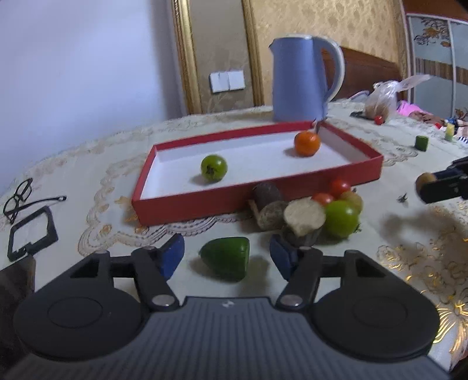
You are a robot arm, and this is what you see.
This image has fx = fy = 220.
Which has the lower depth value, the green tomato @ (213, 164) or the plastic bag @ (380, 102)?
the green tomato
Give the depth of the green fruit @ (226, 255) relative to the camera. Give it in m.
approx. 0.140 m
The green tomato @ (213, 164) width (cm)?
approx. 3.4 cm
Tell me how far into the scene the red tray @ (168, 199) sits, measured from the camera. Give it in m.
approx. 0.205 m
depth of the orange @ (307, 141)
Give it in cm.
approx. 31.8 cm
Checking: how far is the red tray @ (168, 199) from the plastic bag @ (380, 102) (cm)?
approx. 59.9 cm
